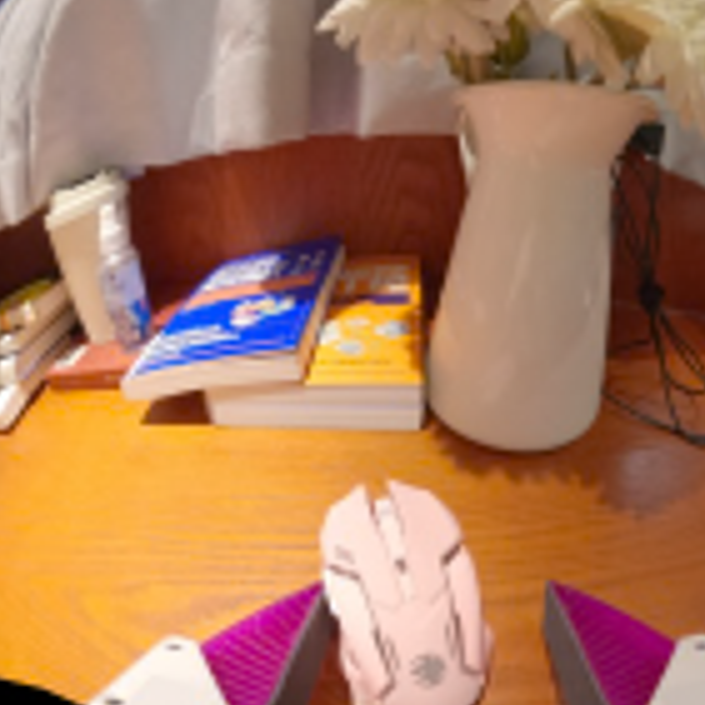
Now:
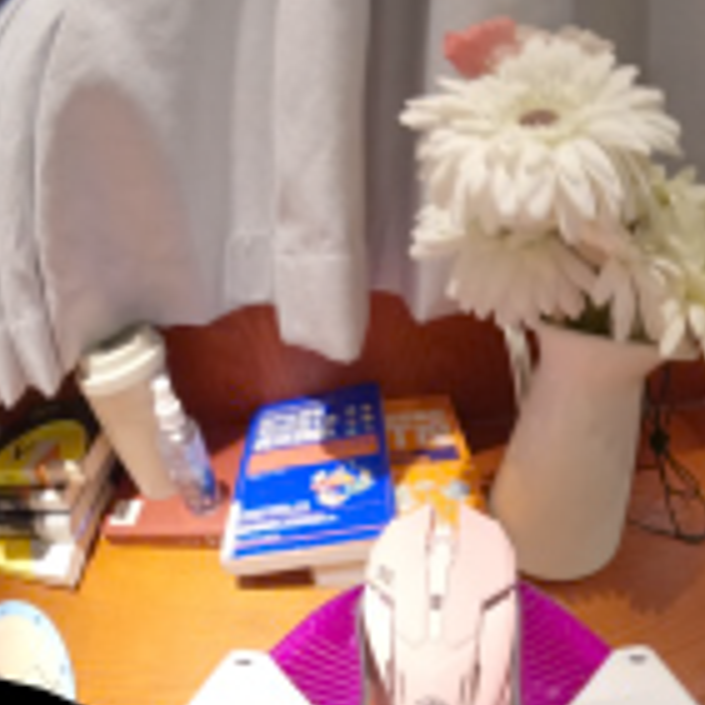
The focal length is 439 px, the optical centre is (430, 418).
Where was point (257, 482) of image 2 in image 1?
[185, 315]
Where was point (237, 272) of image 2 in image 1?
[206, 123]
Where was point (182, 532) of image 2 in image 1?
[109, 367]
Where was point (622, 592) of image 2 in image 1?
[590, 480]
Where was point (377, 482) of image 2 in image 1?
[296, 306]
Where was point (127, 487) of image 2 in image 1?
[79, 335]
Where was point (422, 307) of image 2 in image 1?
[364, 122]
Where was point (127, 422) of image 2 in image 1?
[77, 254]
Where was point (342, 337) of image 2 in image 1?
[254, 122]
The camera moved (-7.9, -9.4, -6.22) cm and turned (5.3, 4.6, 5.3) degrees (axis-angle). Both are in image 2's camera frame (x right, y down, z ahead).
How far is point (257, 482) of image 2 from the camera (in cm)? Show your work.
Match in image 1: (185, 315)
Lens distortion: too large to triangulate
Depth by eye ≈ 36.6 cm
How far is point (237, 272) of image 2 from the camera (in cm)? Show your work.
Match in image 1: (206, 123)
Lens distortion: too large to triangulate
Depth by eye ≈ 35.6 cm
